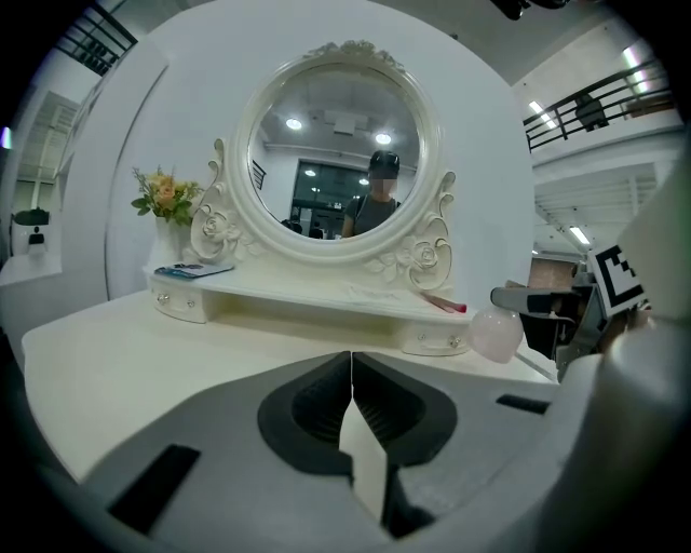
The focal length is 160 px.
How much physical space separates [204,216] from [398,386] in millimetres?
474

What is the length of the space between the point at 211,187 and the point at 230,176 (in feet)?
0.198

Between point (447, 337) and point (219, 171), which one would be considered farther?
point (219, 171)

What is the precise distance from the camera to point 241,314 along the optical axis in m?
0.317

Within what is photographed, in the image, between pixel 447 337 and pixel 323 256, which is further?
pixel 323 256

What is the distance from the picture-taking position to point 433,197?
33.2cm

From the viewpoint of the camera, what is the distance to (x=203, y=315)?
0.241 metres

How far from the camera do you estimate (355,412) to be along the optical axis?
0.151 m

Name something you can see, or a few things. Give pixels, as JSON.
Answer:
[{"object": "container", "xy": [497, 334]}]

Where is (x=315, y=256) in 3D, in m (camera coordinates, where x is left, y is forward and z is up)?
(0.066, 0.339, 0.038)

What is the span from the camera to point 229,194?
0.986ft

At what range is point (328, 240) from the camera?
340mm

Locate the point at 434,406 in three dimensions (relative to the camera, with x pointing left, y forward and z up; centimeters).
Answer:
(-3.2, 4.6, -4.9)

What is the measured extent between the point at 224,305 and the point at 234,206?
217 millimetres

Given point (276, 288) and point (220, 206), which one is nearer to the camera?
point (276, 288)

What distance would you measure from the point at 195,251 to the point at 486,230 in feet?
2.636

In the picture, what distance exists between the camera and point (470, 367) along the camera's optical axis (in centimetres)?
23.5

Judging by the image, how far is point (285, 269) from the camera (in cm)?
34.8
